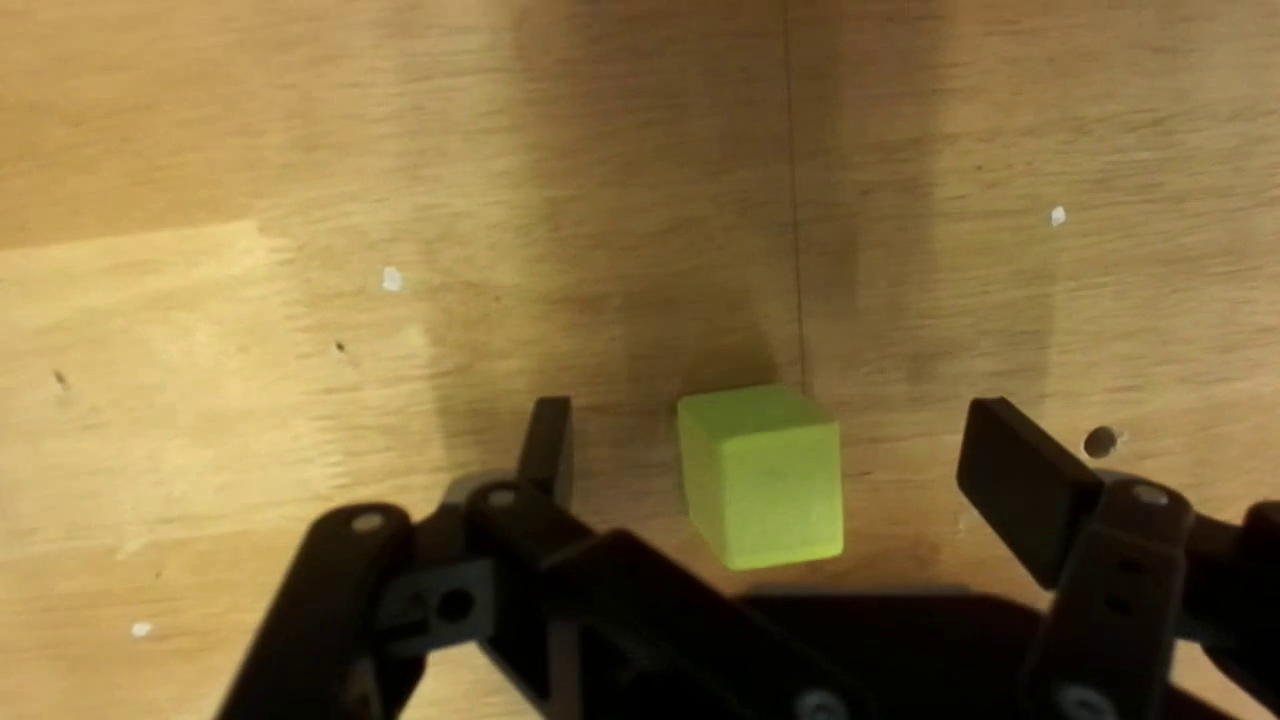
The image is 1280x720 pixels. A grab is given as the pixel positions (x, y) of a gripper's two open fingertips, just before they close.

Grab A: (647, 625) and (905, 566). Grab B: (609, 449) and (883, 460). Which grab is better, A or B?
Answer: B

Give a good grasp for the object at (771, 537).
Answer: [[639, 466], [856, 447]]

